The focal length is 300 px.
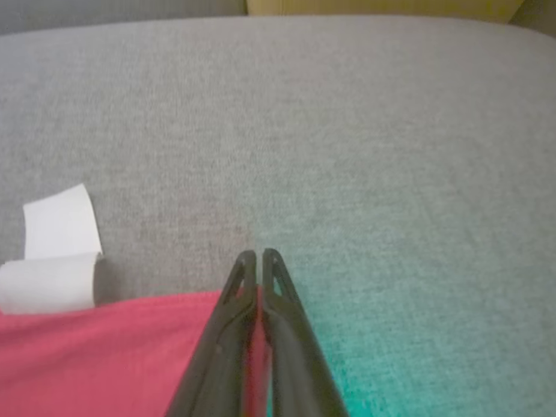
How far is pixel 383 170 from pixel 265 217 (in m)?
0.06

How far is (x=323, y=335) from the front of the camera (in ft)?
0.33

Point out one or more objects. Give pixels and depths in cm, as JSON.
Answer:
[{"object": "red hem", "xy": [50, 319], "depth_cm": 8.6}, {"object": "curled white tag", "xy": [50, 260], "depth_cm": 9.2}]

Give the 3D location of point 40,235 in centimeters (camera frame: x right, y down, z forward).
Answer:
(-8.9, 1.0, 10.4)

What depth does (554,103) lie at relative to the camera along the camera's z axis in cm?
19.5

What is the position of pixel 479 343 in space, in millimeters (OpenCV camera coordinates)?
(72, 49, 106)

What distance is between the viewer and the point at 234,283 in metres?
0.09

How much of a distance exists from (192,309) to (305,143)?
0.09 metres

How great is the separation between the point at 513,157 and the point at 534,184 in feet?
0.06

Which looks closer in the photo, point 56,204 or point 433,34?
point 56,204

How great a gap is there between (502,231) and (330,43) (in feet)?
0.49

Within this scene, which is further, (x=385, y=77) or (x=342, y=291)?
(x=385, y=77)

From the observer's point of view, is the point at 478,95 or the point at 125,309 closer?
the point at 125,309

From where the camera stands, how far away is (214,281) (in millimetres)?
104

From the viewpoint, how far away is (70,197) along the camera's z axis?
0.11m

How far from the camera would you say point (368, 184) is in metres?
0.14

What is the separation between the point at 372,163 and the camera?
14.4 centimetres

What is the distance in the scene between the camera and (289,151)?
0.464 ft
